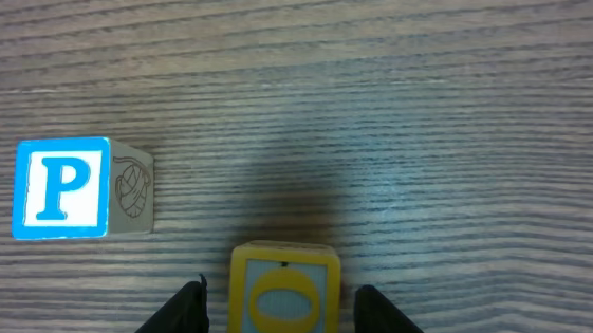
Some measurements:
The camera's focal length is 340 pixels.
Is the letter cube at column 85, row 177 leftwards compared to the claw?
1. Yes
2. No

1

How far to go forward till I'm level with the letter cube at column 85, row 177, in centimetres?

1.8 cm

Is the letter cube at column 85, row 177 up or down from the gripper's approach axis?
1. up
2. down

1

